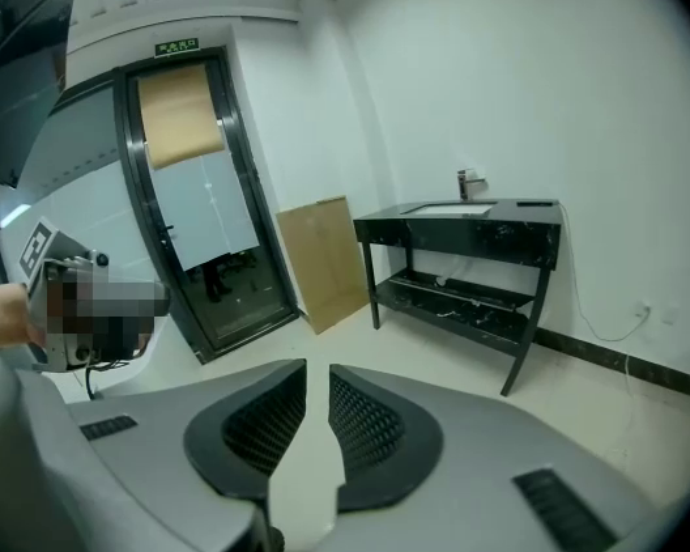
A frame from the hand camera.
Please compute the straight-line distance between point (302, 196) and point (425, 378). (in feet) Just the number.
4.5
Which is the more faraway one, point (323, 134) or point (425, 378)?
point (323, 134)
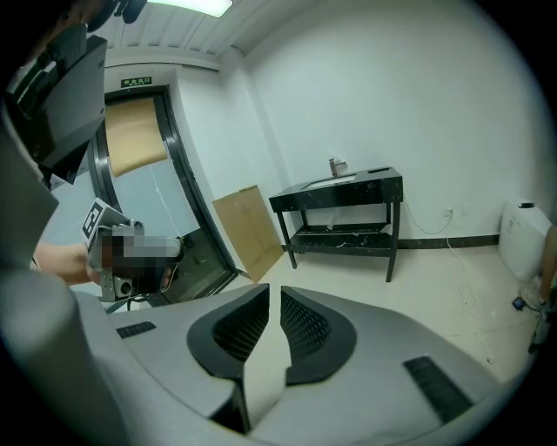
Please compute the straight-line distance between point (268, 157) and point (164, 272). (in feet) Just the number.
4.5
Which is the more faraway one, point (188, 225) or point (353, 163)?
point (188, 225)
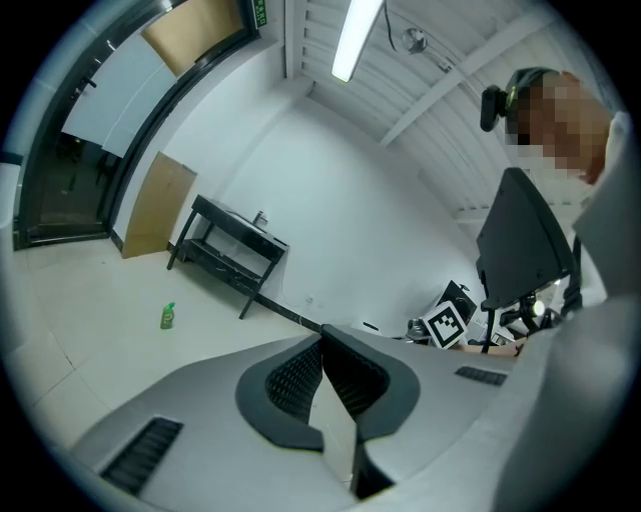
Please compute the straight-line distance between point (376, 322) and point (375, 312). (in feet) Just the number.
0.6
Which is the more faraway one, point (360, 354) or point (376, 322)?
point (376, 322)
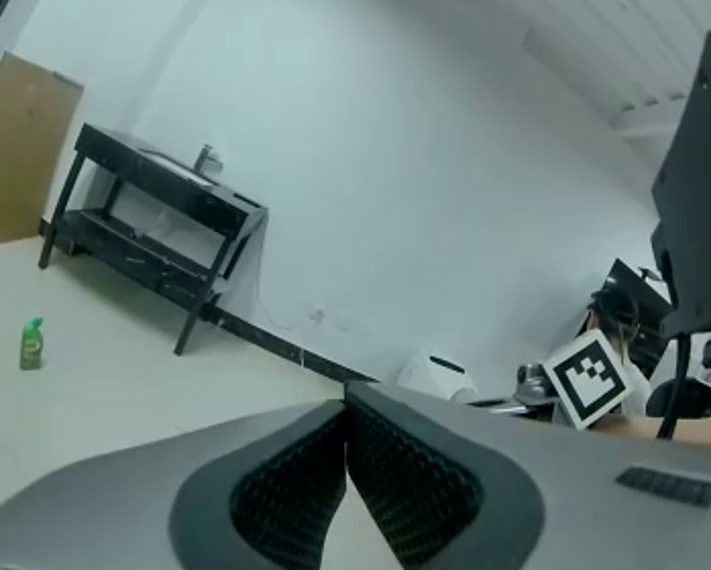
Please compute the straight-line distance between point (163, 418) and point (210, 27). (in feet) Just the number.
6.9
